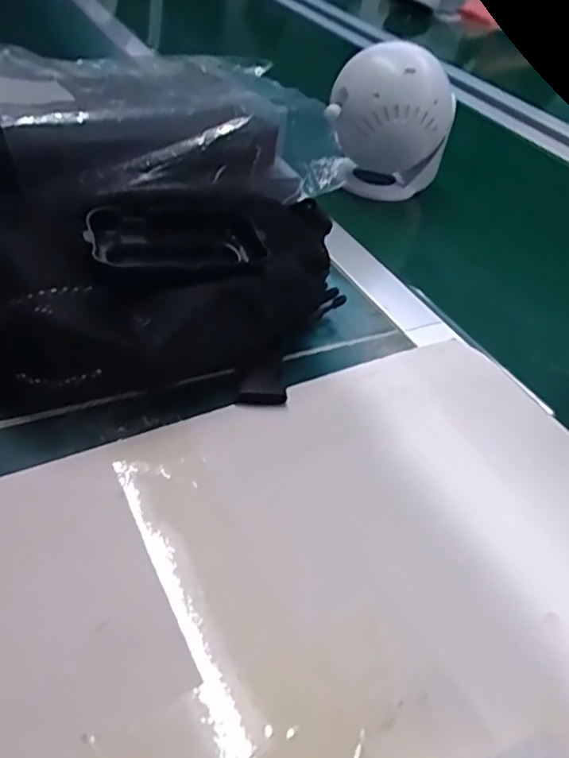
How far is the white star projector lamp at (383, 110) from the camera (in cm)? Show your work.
Edge pixels: (393, 40), (392, 201)
Real span ≈ 15.6 cm
Span in pixels = √((393 - 392)² + (201 - 40)²) = 161 px
Focal length ≈ 600 px
Depth = focal length × real span / span in pixels = 600 × 15.6 / 161 = 58.1 cm
